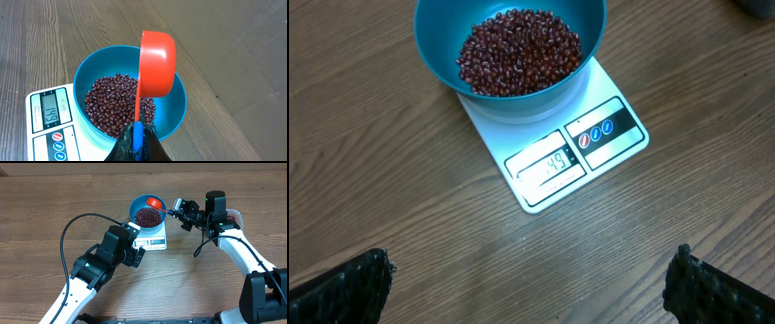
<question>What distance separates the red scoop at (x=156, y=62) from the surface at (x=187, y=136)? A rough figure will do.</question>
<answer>About 26 cm</answer>
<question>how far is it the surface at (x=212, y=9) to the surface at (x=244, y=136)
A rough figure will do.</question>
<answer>About 35 cm</answer>
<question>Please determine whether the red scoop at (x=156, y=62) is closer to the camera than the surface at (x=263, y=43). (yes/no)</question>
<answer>Yes</answer>
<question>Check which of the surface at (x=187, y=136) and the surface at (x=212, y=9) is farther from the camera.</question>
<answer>The surface at (x=212, y=9)</answer>
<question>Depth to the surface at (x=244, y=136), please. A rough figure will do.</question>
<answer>About 36 cm</answer>
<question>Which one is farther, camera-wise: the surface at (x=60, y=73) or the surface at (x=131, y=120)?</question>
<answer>The surface at (x=60, y=73)</answer>
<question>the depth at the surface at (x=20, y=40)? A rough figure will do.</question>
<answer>About 32 cm</answer>
